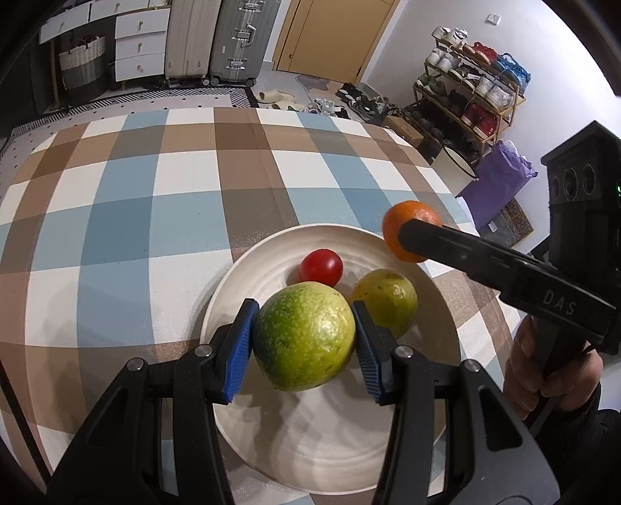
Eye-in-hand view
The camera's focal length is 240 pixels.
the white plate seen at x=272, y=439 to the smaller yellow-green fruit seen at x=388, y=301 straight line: 11.2 cm.
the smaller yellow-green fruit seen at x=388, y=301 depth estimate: 13.8 cm.
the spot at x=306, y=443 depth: 11.1 cm.
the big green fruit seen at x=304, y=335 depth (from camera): 8.7 cm.
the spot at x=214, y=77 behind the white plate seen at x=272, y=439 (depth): 108.9 cm.
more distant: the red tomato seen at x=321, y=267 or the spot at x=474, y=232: The spot at x=474, y=232.
